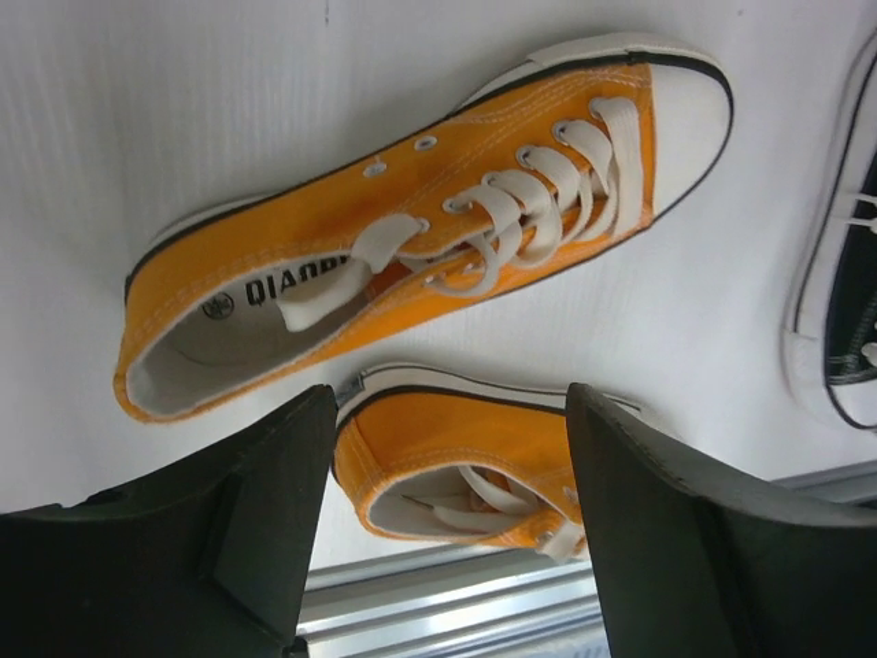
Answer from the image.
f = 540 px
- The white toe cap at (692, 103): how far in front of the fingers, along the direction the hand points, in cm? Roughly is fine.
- around 11 centimeters
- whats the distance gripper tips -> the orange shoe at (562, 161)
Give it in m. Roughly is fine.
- around 0.09 meters
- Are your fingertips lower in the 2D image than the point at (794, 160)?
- yes
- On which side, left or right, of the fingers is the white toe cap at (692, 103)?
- right
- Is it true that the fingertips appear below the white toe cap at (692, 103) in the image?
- yes
